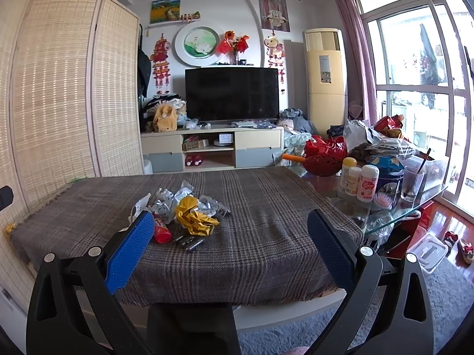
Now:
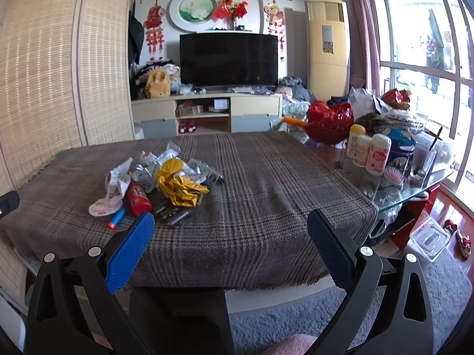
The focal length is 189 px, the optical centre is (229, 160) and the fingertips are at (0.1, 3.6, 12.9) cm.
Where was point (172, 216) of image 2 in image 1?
[190, 243]
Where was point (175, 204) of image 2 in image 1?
[192, 234]
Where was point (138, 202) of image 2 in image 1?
[160, 232]
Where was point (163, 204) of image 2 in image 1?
[182, 234]
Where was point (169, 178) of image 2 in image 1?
[186, 213]
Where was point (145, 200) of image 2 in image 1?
[165, 230]
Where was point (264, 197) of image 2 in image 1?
[265, 227]
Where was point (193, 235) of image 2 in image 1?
[207, 258]
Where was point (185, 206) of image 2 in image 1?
[200, 235]
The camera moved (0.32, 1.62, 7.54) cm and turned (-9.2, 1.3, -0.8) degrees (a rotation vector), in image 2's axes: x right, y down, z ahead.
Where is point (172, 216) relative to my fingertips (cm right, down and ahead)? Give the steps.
Same point in image 1: (190, 243)
Lens distortion: too large to triangulate
Depth ≈ 27.8 cm
Right of the camera ≈ -8.9 cm
Down from the camera ≈ 8.7 cm
Offset = (right, down, depth) - fingertips = (-8.9, 8.7, 27.8) - (0.1, 3.6, 12.9) = (-9.0, 5.1, 14.9) cm
Would closing now pinch that exact spot? no
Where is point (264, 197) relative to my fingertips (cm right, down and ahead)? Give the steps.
Same point in image 1: (265, 227)
Lens distortion: small
With the camera's turn undone = (265, 227) rotated by (9.2, -1.3, 0.8) degrees = (258, 195)
Parallax in x = 258 - 264 = -6 px, too small to triangulate
Depth ≈ 34.0 cm
Right of the camera ≈ 6.5 cm
Down from the camera ≈ 6.8 cm
Offset = (right, down, depth) - fingertips = (6.5, 6.8, 34.0) - (0.1, 3.6, 12.9) = (6.4, 3.2, 21.1) cm
Would closing now pinch that exact spot? no
